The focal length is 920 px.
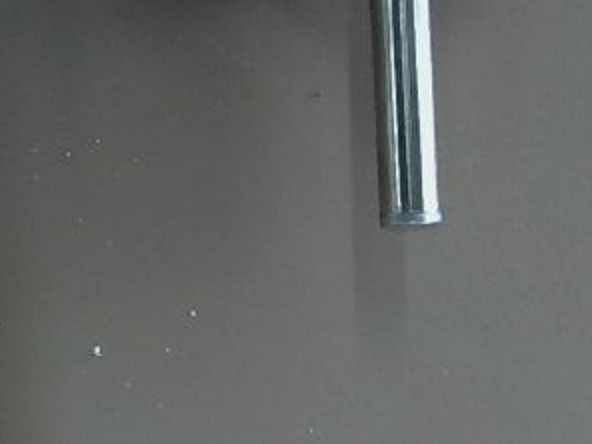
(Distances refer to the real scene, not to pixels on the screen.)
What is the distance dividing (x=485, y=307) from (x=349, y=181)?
6.9 cm

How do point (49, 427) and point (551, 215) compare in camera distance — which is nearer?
point (49, 427)

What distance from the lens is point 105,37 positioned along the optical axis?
32.8cm

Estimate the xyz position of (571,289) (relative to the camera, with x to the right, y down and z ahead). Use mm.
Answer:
(101, 25, 351)

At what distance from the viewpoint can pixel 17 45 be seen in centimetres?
32.4

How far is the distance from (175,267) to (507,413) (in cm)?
13.4

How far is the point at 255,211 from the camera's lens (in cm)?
33.5

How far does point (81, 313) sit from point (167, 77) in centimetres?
9.0

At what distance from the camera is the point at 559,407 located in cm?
35.0

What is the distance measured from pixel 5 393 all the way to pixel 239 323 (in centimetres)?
8.8

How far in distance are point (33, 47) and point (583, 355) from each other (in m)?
0.229

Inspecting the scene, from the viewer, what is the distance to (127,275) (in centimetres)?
32.8

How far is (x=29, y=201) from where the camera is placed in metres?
0.323

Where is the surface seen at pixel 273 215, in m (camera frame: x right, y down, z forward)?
(-0.008, -0.002, 0.336)

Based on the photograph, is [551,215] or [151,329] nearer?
[151,329]

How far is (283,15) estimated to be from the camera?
0.338 meters

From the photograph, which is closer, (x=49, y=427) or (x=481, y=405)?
(x=49, y=427)

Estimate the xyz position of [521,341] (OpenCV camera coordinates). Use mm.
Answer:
(83, 44, 348)

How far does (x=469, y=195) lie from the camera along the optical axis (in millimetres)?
346

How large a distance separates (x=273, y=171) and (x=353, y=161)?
29 mm

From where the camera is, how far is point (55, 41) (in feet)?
1.069
